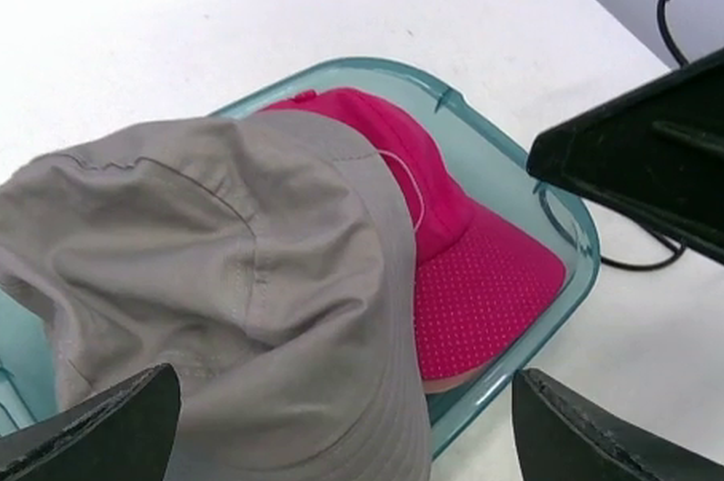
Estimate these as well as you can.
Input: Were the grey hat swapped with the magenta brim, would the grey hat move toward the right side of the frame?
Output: yes
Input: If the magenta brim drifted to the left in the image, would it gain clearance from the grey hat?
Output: no
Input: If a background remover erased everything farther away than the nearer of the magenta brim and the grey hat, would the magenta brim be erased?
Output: yes
